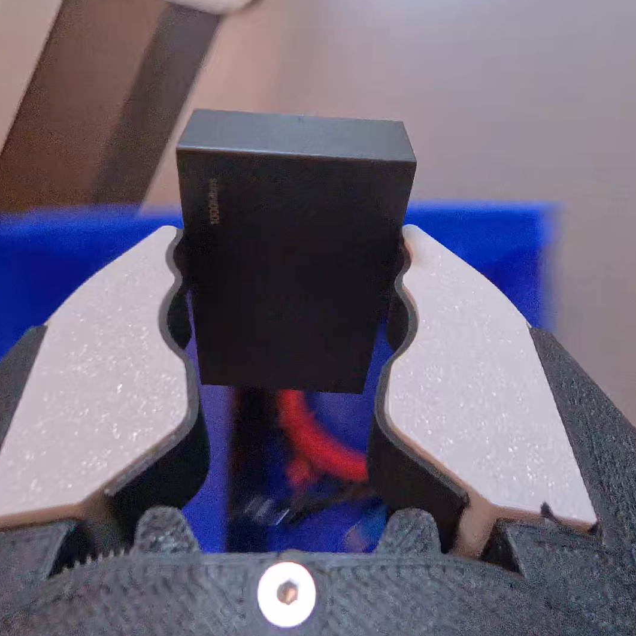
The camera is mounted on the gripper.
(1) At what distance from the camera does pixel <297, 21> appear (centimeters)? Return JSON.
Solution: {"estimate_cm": 30.1}
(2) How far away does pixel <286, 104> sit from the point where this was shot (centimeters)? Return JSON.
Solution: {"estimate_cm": 30.6}
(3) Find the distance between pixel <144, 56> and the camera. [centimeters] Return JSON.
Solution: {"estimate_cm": 32.4}
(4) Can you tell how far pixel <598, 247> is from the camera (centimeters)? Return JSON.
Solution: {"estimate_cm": 27.7}
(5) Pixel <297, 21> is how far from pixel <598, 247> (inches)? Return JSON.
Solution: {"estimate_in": 9.2}
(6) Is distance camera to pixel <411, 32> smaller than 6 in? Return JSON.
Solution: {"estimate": false}
